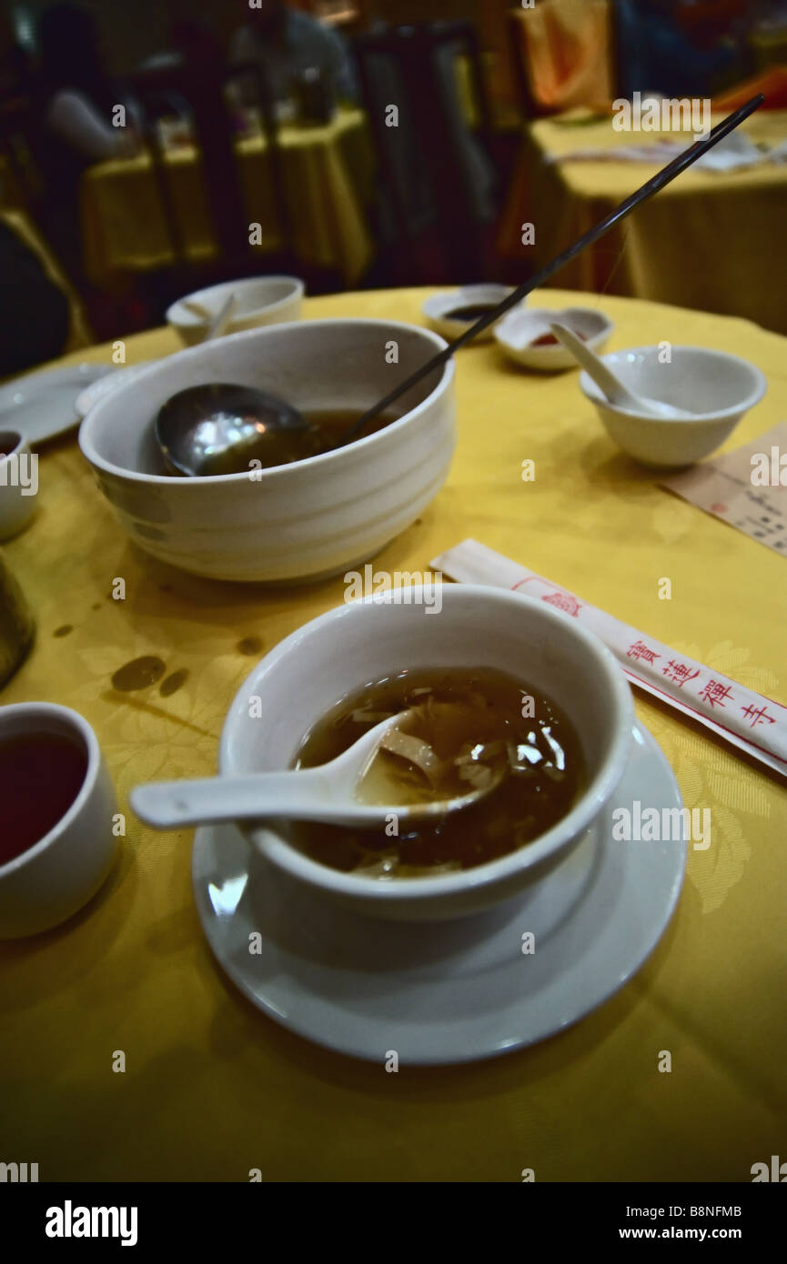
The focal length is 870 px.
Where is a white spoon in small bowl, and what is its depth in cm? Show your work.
Location: (287, 793)
Endpoints: (130, 803), (495, 780)
Size in pixels = sqrt((495 - 130)^2 + (803 - 780)^2) = 366 px
True size ≈ 9.2 cm
Distance = focal length * true size / size in pixels = 870 * 9.2 / 366 = 21.9 cm
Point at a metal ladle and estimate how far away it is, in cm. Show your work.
Location: (287, 431)
Endpoints: (171, 466), (763, 97)
Size in pixels = sqrt((763 - 171)^2 + (466 - 97)^2) = 698 px
True size ≈ 32.6 cm
Distance = focal length * true size / size in pixels = 870 * 32.6 / 698 = 40.6 cm
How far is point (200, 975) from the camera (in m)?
0.247
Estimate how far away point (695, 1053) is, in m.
0.220
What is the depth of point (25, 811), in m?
0.276
